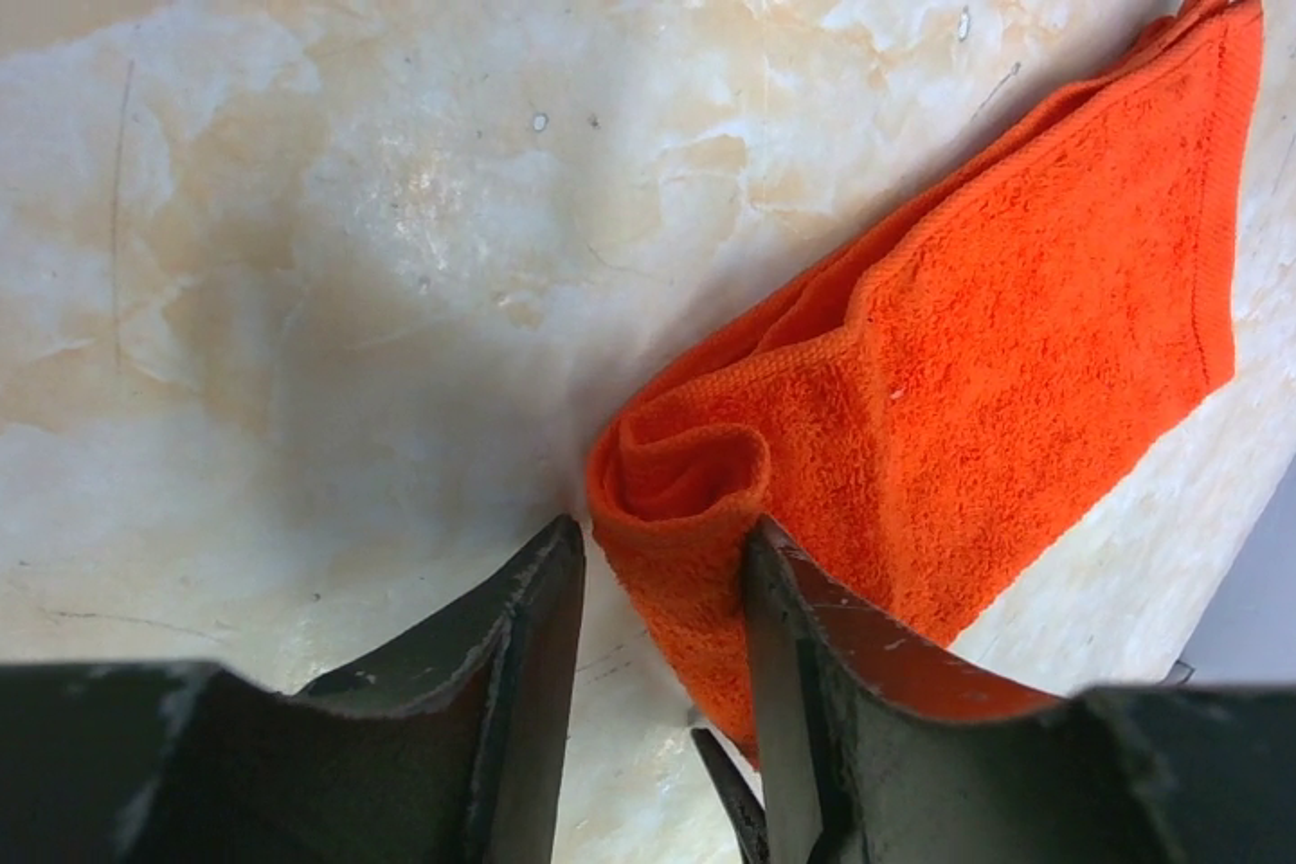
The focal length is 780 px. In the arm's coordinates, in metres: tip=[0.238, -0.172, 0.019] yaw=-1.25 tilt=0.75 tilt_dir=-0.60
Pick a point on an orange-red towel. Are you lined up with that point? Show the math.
Orange-red towel: at (922, 405)
Spot straight below the gripper: (657, 532)
Offset right in the picture: about 0.076 m
Offset up in the picture: about 0.009 m
Picture right, in the arm's axes = (cos(yaw), sin(yaw)) = (cos(-1.25), sin(-1.25)) = (0.315, -0.949)
Picture up, in the arm's axes = (-sin(yaw), cos(yaw)) = (0.949, 0.315)
Move = offset right * picture right + offset up * picture up = 0.076 * (0.315, -0.949) + 0.009 * (0.949, 0.315) = (0.032, -0.069) m
Goal = tip + move = (0.238, -0.172) + (0.032, -0.069) = (0.270, -0.241) m
Length of the move = sqrt(0.032^2 + (-0.069)^2) = 0.076 m
Lined up (within 0.02 m)? 0.076 >= 0.02, so no
